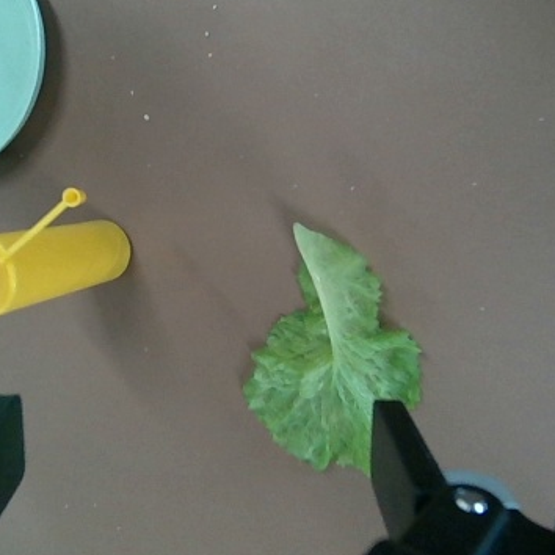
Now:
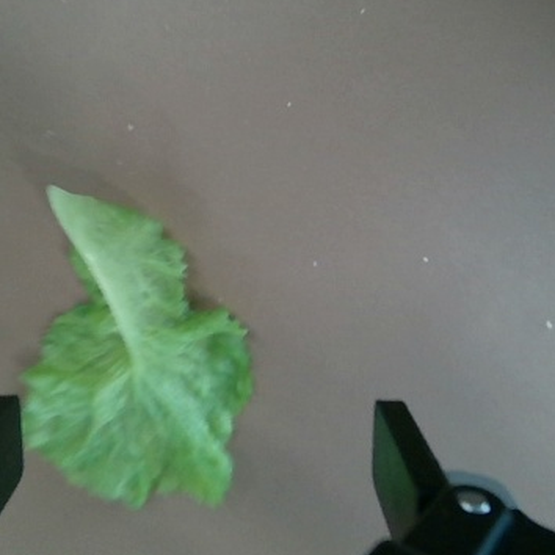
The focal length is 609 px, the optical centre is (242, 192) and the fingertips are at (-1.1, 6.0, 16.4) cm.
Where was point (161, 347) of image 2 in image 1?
[355, 349]
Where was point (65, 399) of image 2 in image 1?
[281, 375]
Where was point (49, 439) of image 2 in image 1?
[264, 405]
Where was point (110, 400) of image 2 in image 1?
[313, 382]
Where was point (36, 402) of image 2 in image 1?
[260, 374]
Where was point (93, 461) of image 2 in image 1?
[293, 428]
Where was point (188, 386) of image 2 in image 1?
[371, 385]
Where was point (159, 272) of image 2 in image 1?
[361, 294]
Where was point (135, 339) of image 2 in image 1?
[338, 340]
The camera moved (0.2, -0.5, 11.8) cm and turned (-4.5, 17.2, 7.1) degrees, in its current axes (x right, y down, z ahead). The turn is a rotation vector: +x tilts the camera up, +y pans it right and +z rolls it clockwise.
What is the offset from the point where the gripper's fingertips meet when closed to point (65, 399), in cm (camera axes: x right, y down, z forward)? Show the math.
Same point in image 1: (281, 375)
Lens distortion: small
With the camera's turn undone = (281, 375) rotated by (4.5, -17.2, -7.1) degrees = (117, 332)
Parallax in y = 332 - 399 = -67 px
Pixels from centre = 332 - 192 = 140 px
Depth = (focal length * move down - pixels from centre * move ahead) / parallax = (609 * (-0.5) - 140 * 11.8) / (-67) = (-304.5 - 1652) / (-67) = -1956.5 / (-67) = 29.2 cm
Right of the camera = (x - centre x) * depth / focal length = (65 - 242) * 29.2 / 609 = -8.5 cm
Down from the camera = (y - centre y) * depth / focal length = (399 - 192) * 29.2 / 609 = 9.9 cm
Offset = (right, down, depth) - fingertips = (-8.5, 9.9, 29.2) - (-1.1, 6.0, 16.4) = (-7.4, 3.9, 12.8) cm
If I closed now, would that point be between the fingertips? no
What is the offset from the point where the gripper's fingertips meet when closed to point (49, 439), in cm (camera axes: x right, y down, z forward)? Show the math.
Same point in image 1: (264, 405)
Lens distortion: small
With the camera's turn undone = (264, 405) rotated by (4.5, -17.2, -7.1) degrees = (103, 365)
Parallax in y = 365 - 439 = -74 px
Pixels from centre = 365 - 192 = 173 px
Depth = (focal length * move down - pixels from centre * move ahead) / parallax = (609 * (-0.5) - 173 * 11.8) / (-74) = (-304.5 - 2041.4) / (-74) = -2345.9 / (-74) = 31.7 cm
Right of the camera: about -10.1 cm
Down from the camera: about 13.0 cm
Offset = (right, down, depth) - fingertips = (-10.1, 13.0, 31.7) - (-1.1, 6.0, 16.4) = (-9.0, 7.0, 15.3) cm
If I closed now, would that point be between the fingertips? no
